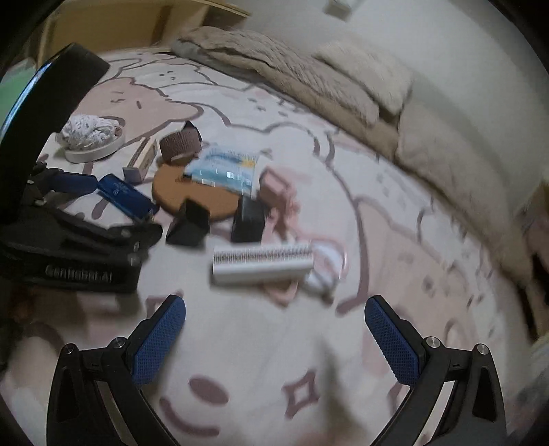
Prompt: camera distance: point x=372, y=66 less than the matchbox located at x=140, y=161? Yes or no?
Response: no

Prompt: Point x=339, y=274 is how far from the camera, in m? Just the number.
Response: 0.164

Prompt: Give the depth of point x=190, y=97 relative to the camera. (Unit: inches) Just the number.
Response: 13.2

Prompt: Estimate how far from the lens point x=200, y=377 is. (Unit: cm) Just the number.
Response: 9.4

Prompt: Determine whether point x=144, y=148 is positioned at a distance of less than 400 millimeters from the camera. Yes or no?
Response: yes

